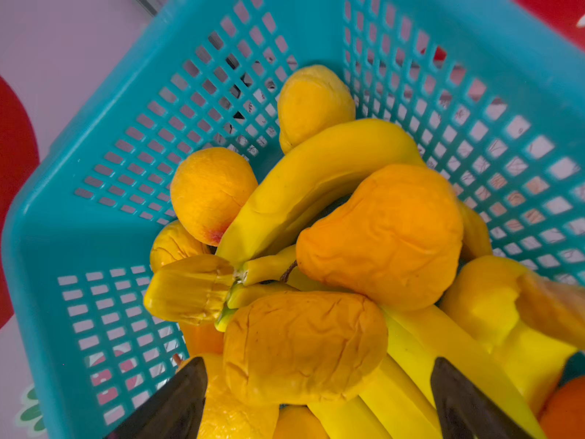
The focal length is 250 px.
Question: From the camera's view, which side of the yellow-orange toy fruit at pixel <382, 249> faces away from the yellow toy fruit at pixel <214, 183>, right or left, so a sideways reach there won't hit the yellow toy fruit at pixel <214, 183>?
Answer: right

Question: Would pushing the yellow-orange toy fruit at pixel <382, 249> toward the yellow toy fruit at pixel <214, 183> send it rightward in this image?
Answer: no

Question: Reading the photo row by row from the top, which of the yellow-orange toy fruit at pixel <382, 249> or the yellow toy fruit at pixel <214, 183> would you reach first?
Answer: the yellow toy fruit

